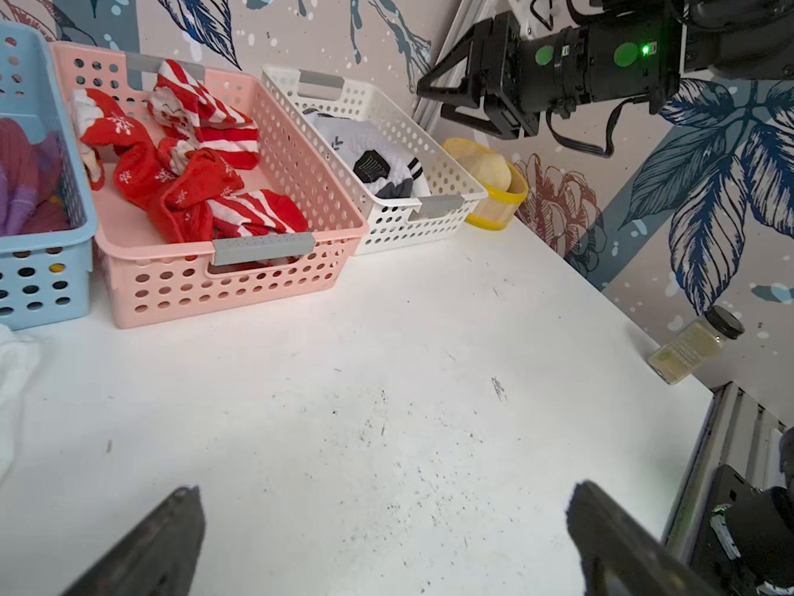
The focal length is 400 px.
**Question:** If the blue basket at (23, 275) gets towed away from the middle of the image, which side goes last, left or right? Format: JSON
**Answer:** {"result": "right"}

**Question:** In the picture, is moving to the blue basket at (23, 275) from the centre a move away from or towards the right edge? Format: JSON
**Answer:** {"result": "away from"}

